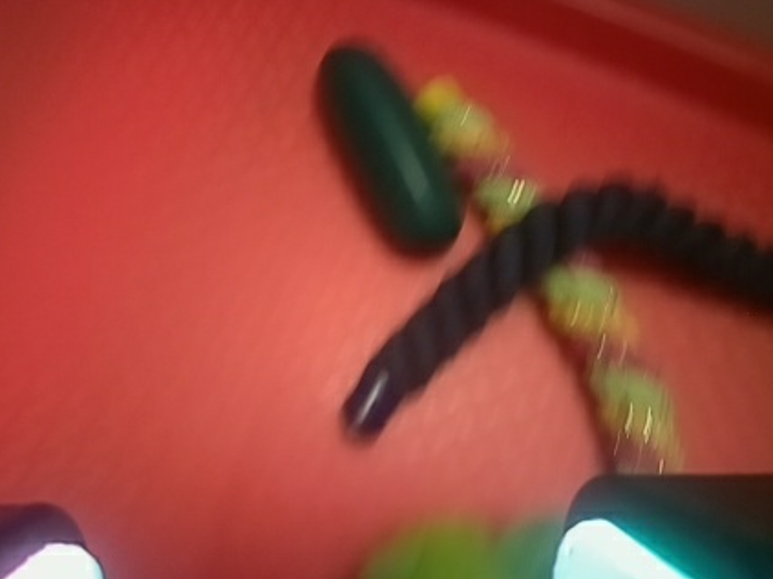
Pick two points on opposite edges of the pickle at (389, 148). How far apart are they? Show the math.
Physical span ~ 2.9 cm
Opposite edges: (347, 173), (426, 128)
Span in pixels = sqrt((426 - 347)**2 + (173 - 128)**2) = 91 px
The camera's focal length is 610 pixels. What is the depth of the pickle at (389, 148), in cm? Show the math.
Depth = focal length * physical span / span in pixels = 610 * 2.9 / 91 = 19.4 cm
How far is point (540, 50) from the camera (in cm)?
20.3
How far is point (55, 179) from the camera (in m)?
0.195
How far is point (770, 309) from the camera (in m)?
0.177
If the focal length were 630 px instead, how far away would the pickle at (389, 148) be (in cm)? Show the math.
Depth = focal length * physical span / span in pixels = 630 * 2.9 / 91 = 20.1 cm
